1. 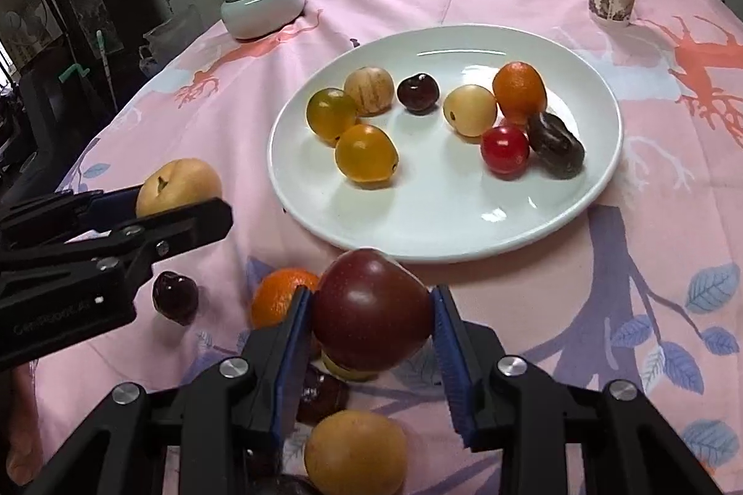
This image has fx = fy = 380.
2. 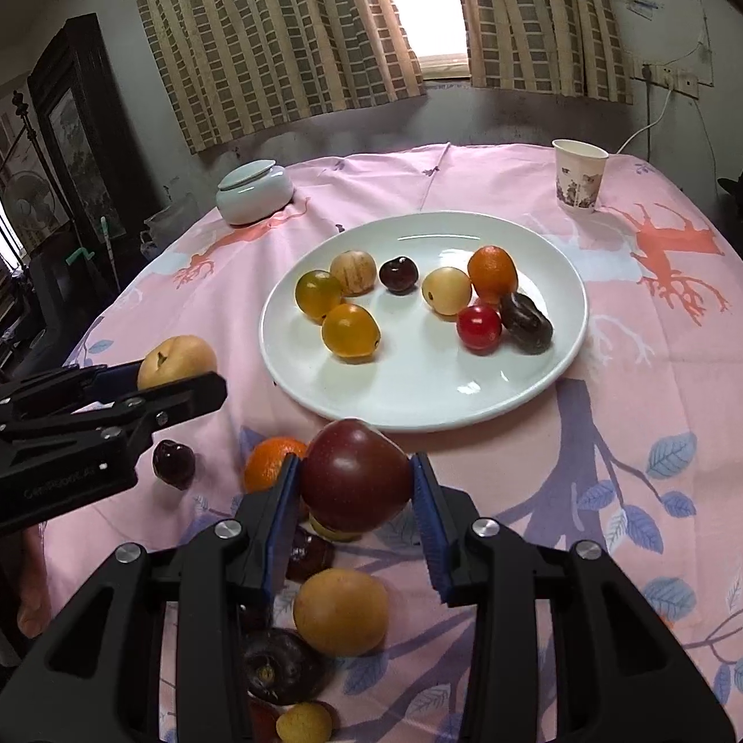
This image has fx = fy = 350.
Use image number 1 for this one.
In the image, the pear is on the left.
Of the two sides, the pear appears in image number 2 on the left.
